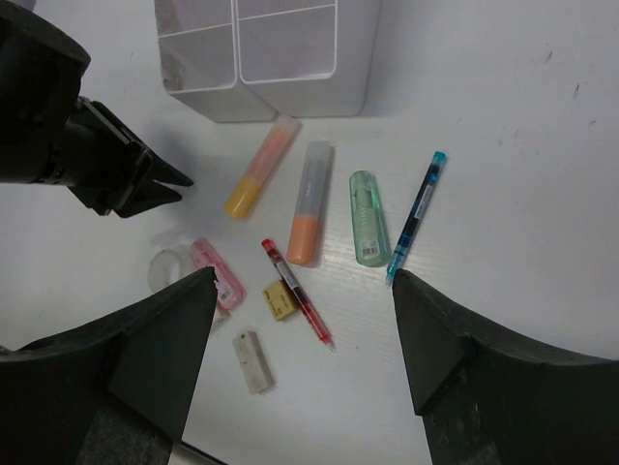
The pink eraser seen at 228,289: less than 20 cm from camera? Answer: nope
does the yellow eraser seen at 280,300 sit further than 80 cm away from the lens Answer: nope
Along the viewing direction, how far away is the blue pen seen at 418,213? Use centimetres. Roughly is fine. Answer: 31
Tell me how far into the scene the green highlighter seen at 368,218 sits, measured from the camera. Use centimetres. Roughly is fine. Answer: 32
